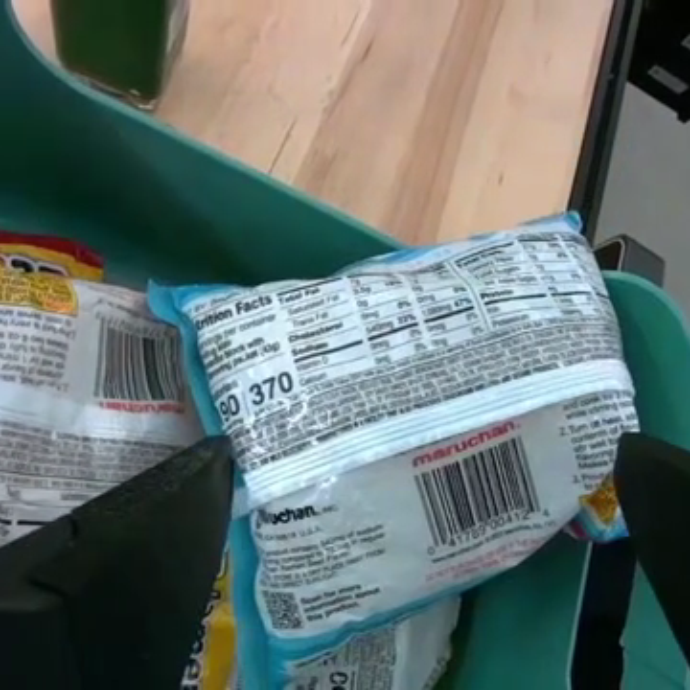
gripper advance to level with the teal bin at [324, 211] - 0.11 m.
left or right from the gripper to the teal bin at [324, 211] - Left.
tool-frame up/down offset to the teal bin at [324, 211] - Up 0.03 m.
